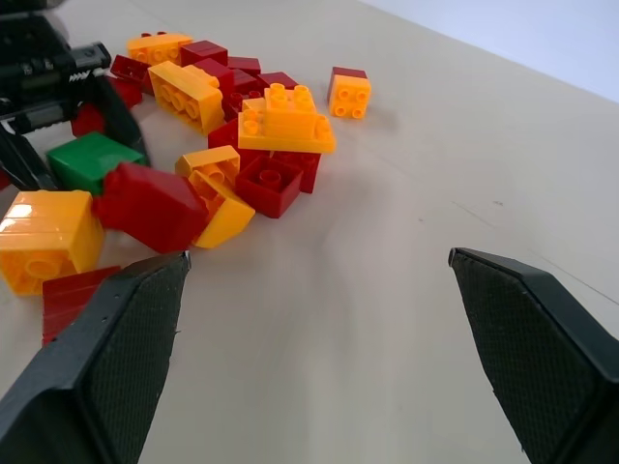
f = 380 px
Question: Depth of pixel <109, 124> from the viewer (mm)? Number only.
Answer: 231

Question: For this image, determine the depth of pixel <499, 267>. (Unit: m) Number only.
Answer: 0.08

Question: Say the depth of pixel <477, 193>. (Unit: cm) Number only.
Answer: 28

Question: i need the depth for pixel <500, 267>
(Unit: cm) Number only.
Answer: 8

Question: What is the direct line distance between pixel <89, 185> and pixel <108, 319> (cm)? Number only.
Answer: 16

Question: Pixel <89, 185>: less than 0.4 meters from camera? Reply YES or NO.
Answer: YES

